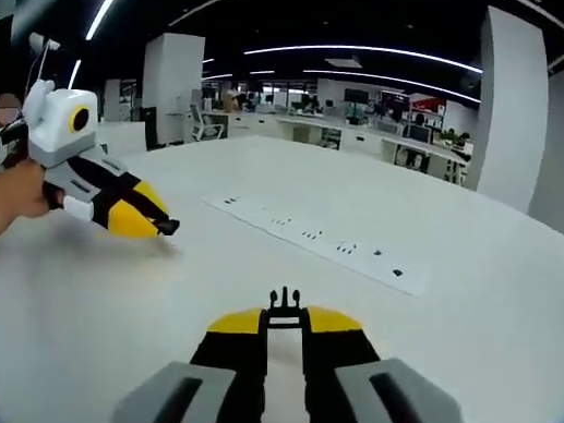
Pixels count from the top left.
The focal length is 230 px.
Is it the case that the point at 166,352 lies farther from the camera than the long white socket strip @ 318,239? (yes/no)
no

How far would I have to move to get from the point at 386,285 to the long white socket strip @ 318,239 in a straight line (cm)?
9.1

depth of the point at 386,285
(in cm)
18.1

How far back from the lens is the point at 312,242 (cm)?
23.7

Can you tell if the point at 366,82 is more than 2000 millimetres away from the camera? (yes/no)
yes

